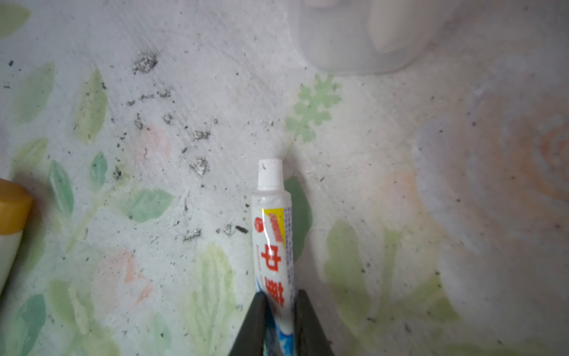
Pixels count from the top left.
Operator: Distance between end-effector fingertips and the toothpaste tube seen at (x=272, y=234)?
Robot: 3.3 centimeters
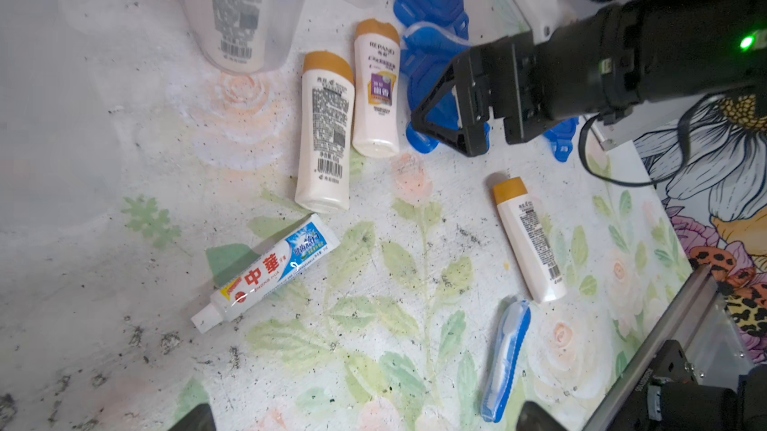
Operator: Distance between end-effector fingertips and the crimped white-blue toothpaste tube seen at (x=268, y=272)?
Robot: 12.1 centimeters
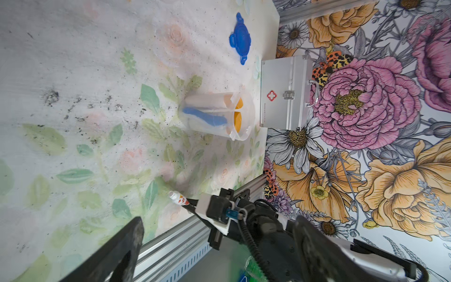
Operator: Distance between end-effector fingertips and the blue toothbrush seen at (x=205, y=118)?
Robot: 21.1 centimeters
